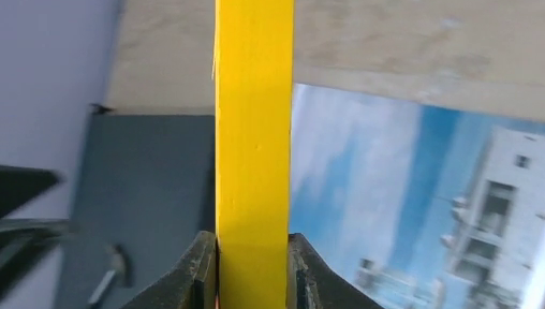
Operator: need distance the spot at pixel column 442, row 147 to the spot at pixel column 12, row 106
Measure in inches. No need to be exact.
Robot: 25 inches
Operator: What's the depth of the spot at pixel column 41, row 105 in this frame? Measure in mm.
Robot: 754 millimeters
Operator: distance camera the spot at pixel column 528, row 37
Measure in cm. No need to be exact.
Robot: 42 centimeters
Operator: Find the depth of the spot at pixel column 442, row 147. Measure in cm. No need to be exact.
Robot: 44 centimeters
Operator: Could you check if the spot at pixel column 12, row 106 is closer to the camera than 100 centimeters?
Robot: yep
